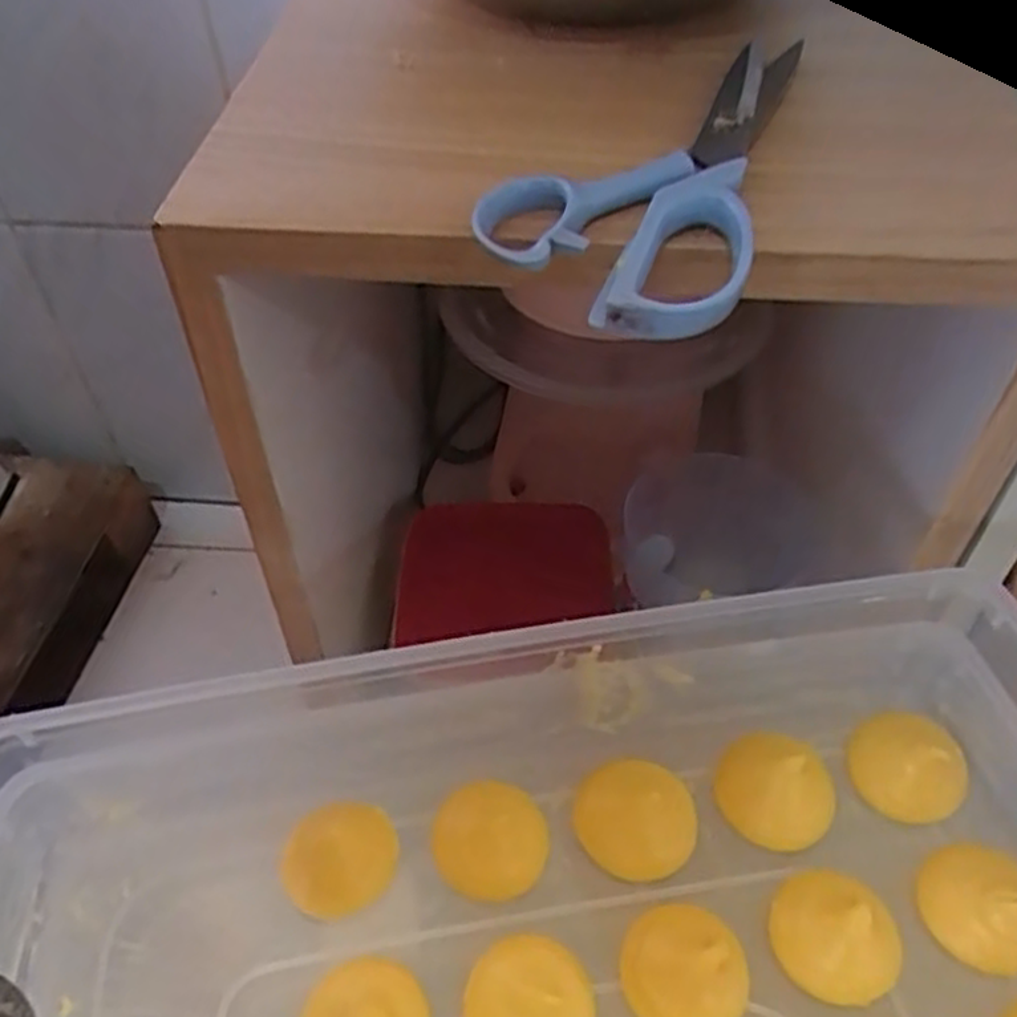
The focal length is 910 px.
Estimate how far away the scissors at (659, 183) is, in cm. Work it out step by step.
Opposite edges: (472, 235), (802, 48)
Physical span across the view ~ 12.0 cm
Span in pixels = sqrt((802 - 472)**2 + (235 - 48)**2) = 379 px
Distance from the camera = focal length * physical span / span in pixels = 910 * 12.0 / 379 = 28.8 cm
